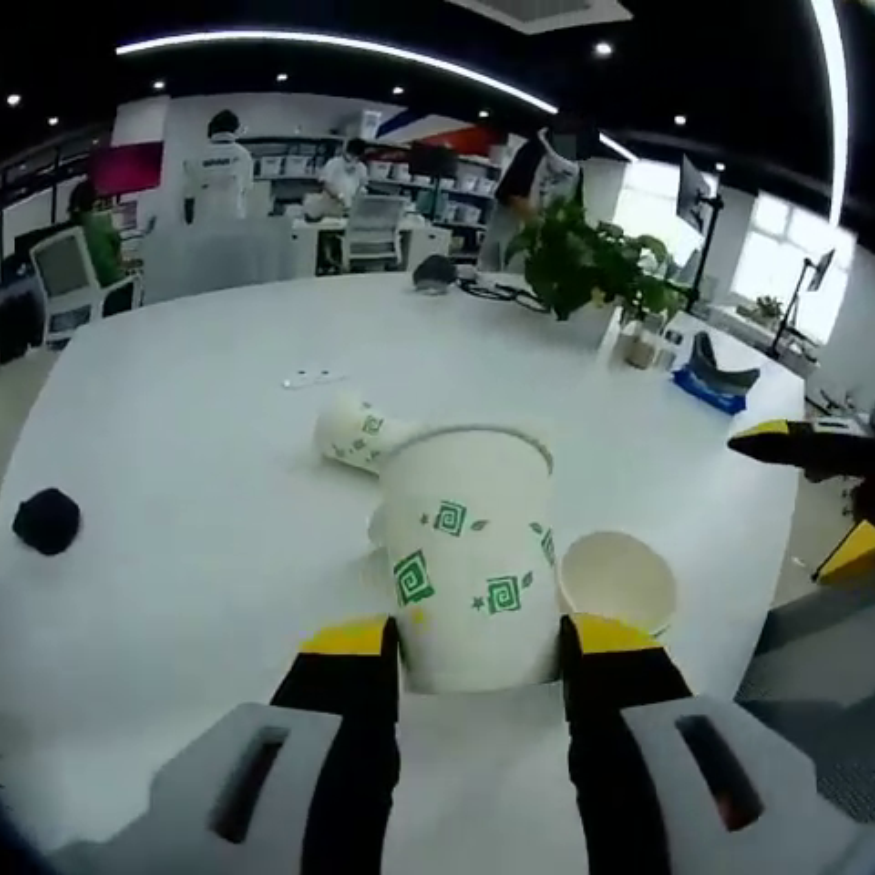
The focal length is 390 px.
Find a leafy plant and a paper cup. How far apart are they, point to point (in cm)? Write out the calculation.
Leafy plant: at (578, 265), depth ≈ 65.9 cm
Paper cup: at (354, 436), depth ≈ 32.6 cm
Offset across the image ≈ 44.0 cm
Depth offset = 65.9 − 32.6 = 33.3 cm
Straight-line distance = √(offset across the image² + depth offset²) = √(44.0² + 33.3²) = 55.2 cm
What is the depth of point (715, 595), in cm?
29.6
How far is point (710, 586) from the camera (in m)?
0.30
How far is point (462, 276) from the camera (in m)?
1.10
